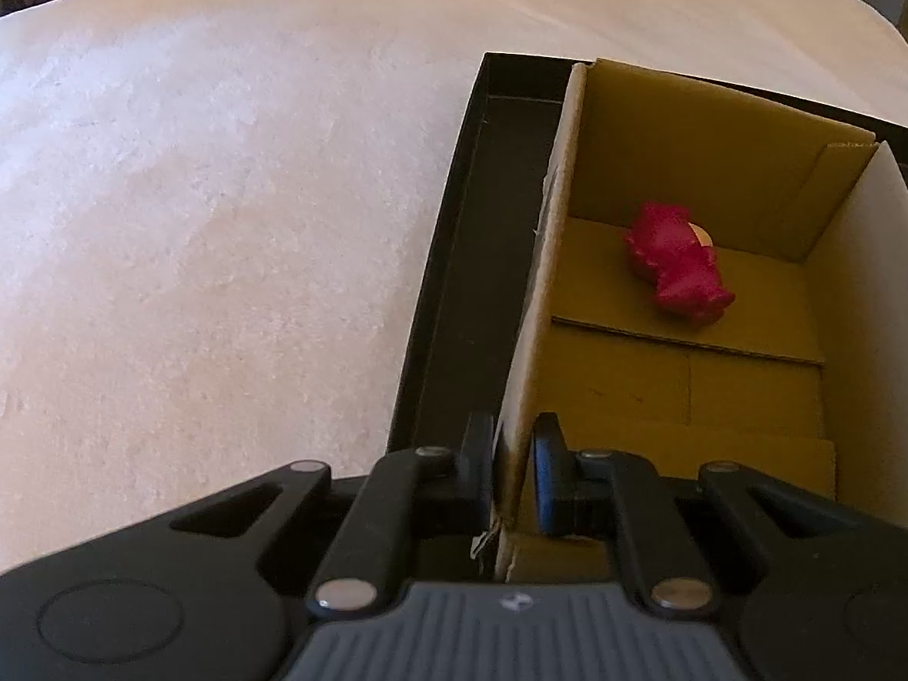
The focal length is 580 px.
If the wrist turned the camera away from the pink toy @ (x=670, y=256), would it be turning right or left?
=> left
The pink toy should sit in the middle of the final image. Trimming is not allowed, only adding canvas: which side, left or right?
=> right
